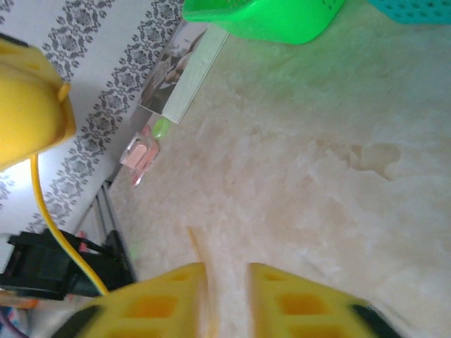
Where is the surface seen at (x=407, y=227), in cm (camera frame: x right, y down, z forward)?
(11.9, 3.6, 17.9)

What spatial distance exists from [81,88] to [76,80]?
21 millimetres

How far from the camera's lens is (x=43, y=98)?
66 mm

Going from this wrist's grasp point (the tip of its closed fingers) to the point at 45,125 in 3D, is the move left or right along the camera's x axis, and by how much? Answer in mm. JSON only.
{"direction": "left", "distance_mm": 45}

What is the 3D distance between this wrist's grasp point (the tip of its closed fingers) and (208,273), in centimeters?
21.7

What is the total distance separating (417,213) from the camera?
0.584ft

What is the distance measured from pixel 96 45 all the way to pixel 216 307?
1.907ft

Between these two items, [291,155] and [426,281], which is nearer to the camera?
[426,281]

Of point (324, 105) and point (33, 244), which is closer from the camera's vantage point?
point (324, 105)

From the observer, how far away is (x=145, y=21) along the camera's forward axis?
618mm

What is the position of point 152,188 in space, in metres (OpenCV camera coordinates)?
(-0.126, 0.028, 0.477)

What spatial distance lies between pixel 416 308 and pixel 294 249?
9.1 cm

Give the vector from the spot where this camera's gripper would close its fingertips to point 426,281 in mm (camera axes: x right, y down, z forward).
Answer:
(118, 30, 68)

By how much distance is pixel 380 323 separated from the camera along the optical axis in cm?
5.8

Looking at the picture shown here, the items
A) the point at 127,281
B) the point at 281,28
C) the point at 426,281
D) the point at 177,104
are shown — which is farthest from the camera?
the point at 177,104

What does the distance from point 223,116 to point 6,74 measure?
0.35m

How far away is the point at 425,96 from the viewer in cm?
20.3

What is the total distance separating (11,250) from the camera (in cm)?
34.1

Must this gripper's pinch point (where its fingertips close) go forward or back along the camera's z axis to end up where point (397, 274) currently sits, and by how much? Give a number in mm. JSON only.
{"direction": "forward", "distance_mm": 80}

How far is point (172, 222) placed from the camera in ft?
1.27

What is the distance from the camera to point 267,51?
0.38 meters

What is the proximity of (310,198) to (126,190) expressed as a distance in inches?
16.84

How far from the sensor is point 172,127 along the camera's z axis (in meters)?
0.51

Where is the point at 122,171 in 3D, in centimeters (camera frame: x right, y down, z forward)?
(-23.4, 0.0, 62.7)

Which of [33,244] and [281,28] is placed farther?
[33,244]

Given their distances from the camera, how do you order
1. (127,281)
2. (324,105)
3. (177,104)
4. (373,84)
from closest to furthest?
(373,84) < (324,105) < (127,281) < (177,104)
